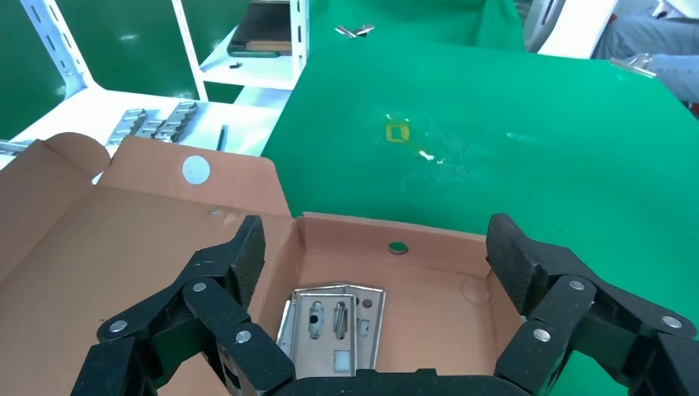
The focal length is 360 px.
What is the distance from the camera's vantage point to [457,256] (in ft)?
1.041

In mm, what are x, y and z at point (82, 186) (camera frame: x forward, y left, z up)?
(294, 221, 13)

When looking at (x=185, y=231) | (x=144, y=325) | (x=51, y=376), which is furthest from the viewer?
(x=185, y=231)

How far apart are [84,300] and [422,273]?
0.850 feet

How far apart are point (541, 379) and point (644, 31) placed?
2089mm

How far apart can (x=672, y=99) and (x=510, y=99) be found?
0.865ft

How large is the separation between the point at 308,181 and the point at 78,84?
62.6 centimetres

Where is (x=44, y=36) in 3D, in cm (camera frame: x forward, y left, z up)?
(66.2, 56.9, 30.9)

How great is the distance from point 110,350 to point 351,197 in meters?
0.318

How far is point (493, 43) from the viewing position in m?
1.072

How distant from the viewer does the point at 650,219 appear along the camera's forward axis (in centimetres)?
39.0

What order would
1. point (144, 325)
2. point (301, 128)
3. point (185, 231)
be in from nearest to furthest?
point (144, 325), point (185, 231), point (301, 128)

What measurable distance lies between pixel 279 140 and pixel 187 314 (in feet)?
1.228

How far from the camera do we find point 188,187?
0.966ft

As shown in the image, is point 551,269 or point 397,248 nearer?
point 551,269

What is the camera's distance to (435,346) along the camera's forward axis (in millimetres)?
287

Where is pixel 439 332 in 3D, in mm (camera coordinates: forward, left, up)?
(295, -73, -107)

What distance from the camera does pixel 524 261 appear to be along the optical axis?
0.124m

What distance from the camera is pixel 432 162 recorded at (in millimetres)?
441

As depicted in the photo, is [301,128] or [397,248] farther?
[301,128]

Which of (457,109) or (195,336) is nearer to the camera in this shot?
(195,336)

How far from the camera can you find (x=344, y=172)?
42.1cm

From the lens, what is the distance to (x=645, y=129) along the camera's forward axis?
504mm
